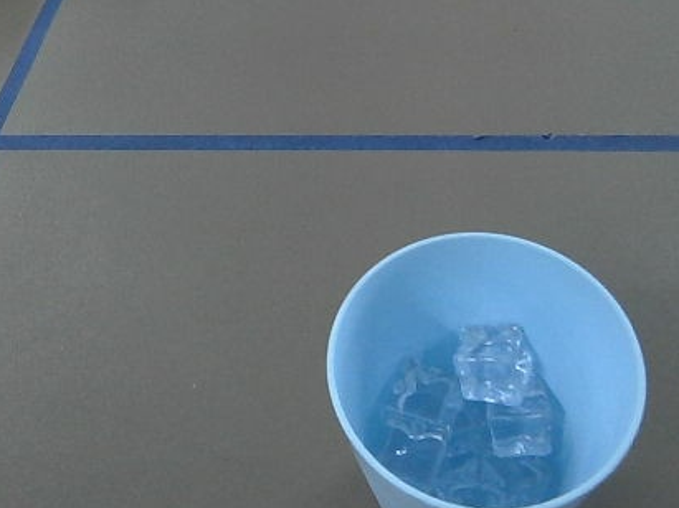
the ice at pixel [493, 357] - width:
23 mm
